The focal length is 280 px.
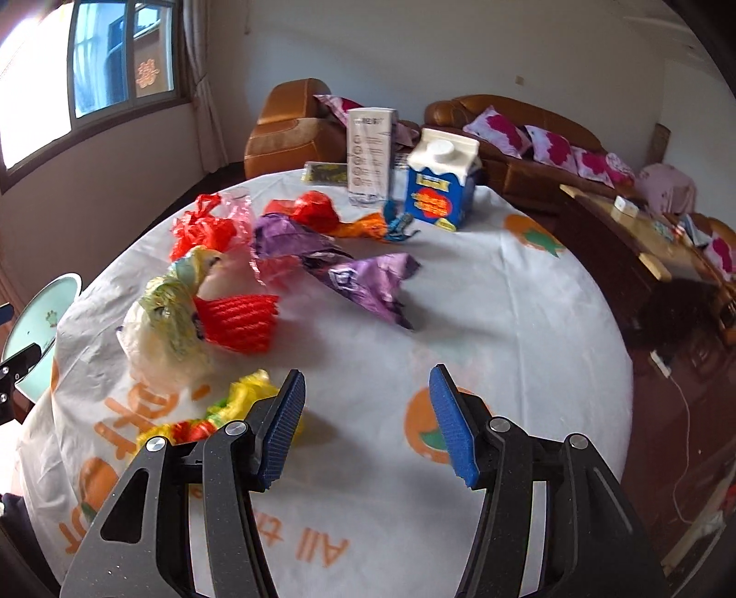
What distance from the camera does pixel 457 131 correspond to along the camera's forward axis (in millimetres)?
1790

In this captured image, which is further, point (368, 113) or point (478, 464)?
point (368, 113)

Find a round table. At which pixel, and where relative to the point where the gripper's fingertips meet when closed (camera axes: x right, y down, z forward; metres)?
(529, 313), offset (0.140, -0.027, 0.084)

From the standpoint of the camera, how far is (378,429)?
14.8 centimetres

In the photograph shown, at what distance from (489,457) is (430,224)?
301 millimetres

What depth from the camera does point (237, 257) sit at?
0.273m

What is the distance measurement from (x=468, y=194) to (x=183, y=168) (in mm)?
2370

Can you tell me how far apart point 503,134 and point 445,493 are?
7.634 ft

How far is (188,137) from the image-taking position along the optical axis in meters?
1.750

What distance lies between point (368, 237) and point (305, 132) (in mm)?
1073

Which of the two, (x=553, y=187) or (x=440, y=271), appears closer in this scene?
(x=440, y=271)

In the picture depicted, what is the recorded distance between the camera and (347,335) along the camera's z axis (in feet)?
0.661

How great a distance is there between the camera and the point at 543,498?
0.343ft

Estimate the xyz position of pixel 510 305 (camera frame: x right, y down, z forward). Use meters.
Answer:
(0.126, 0.003, 0.222)

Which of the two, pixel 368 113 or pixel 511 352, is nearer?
pixel 511 352

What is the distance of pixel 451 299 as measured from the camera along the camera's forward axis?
0.752ft

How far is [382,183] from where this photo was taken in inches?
13.23

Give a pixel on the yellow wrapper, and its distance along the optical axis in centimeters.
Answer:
(239, 400), 11.5 centimeters

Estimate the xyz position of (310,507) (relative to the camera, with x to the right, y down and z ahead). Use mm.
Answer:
(-26, 100, 110)
